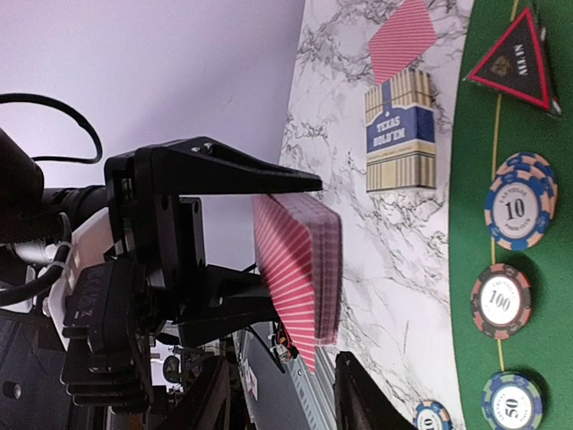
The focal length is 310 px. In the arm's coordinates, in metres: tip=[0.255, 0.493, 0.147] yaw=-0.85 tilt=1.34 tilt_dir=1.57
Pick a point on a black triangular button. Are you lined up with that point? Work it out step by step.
Black triangular button: pixel (514, 69)
Where the gripper would land, going straight down: (497, 323)
Gap right in the image ~ 0.043 m
Gap up in the image ~ 0.128 m
Image right, in the arm's axes = (cos(yaw), sin(yaw)) = (cos(-0.85), sin(-0.85)) = (0.660, -0.751)
Image up, in the arm's axes = (-sin(yaw), cos(yaw)) = (0.751, 0.660)
Move = gap right * image right + gap up * image up = 0.043 * (0.660, -0.751) + 0.128 * (0.751, 0.660) = (0.125, 0.052) m
Target = tip + move = (0.255, 0.493) + (0.125, 0.052) = (0.380, 0.545) m
Length of the move = sqrt(0.125**2 + 0.052**2) = 0.135 m
Lined up (within 0.02 m)? 0.135 >= 0.02, so no
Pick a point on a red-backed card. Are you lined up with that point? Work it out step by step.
Red-backed card: pixel (406, 35)
Where the gripper would land, going straight down: (497, 323)
Gap right in the image ~ -0.037 m
Gap up in the image ~ 0.227 m
Image right, in the arm's axes = (cos(yaw), sin(yaw)) = (cos(-0.85), sin(-0.85)) = (0.660, -0.751)
Image up, in the arm's axes = (-sin(yaw), cos(yaw)) = (0.751, 0.660)
Move = gap right * image right + gap up * image up = -0.037 * (0.660, -0.751) + 0.227 * (0.751, 0.660) = (0.146, 0.178) m
Target = tip + move = (0.255, 0.493) + (0.146, 0.178) = (0.401, 0.671) m
Length of the move = sqrt(0.146**2 + 0.178**2) = 0.230 m
Lined up (within 0.02 m)? 0.230 >= 0.02, so no
